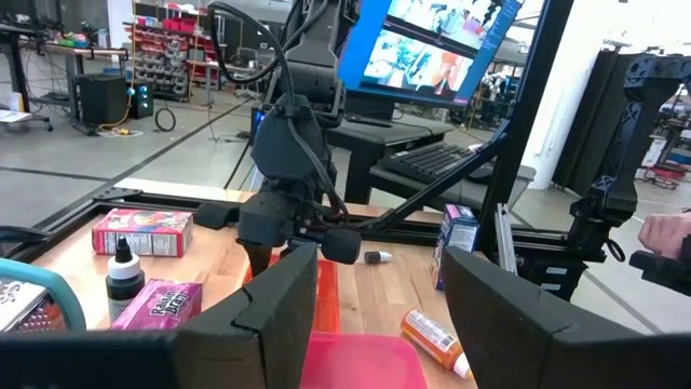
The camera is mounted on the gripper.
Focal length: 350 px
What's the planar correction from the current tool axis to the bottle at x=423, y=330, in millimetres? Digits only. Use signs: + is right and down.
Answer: 80, 237
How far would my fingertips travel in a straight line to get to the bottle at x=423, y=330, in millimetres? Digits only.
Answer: 350
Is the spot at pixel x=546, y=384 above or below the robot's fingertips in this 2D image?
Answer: below
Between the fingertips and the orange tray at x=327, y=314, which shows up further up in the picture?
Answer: the fingertips
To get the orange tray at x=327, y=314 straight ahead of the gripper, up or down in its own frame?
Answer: down
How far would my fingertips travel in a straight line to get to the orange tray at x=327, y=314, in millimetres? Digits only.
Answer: 345
